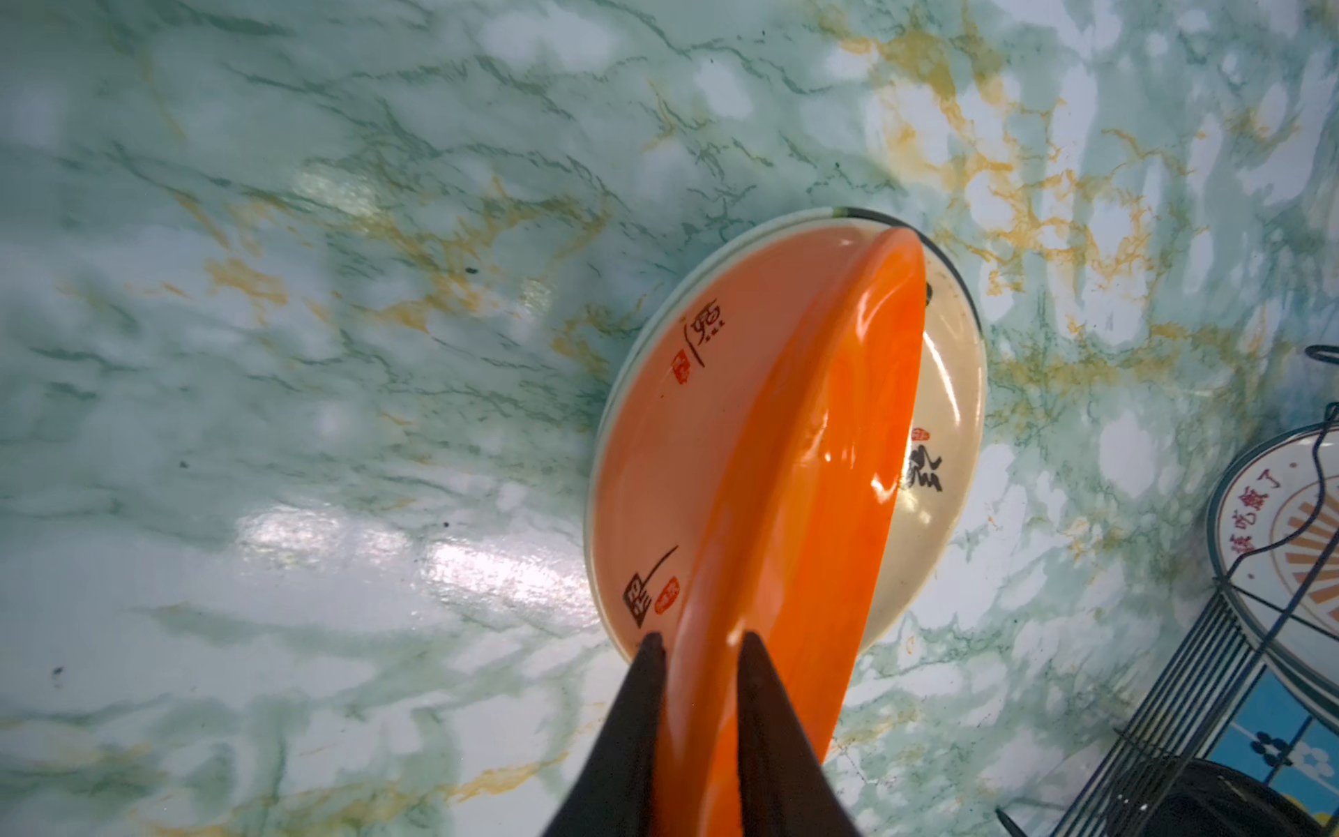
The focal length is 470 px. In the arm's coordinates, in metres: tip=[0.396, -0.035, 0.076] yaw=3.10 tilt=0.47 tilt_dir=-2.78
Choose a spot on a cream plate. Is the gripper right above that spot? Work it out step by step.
Cream plate: at (942, 378)
Spot straight below the gripper: (608, 508)
Error right in the picture ≈ 0.120 m
Error up in the picture ≈ 0.031 m
Picture right, in the arm's axes = (cos(yaw), sin(yaw)) = (cos(3.10), sin(3.10)) = (-0.999, 0.042)
Picture up, in the arm's axes = (-sin(yaw), cos(yaw)) = (-0.042, -0.999)
Move = error right × picture right + error up × picture up = 0.120 × (-0.999, 0.042) + 0.031 × (-0.042, -0.999) = (-0.121, -0.026) m
Target = tip + move = (0.396, -0.035) + (-0.121, -0.026) = (0.275, -0.061) m
Distance to move = √((-0.121)² + (-0.026)²) = 0.124 m
Lined up (within 0.02 m)? 0.124 ≥ 0.02, so no
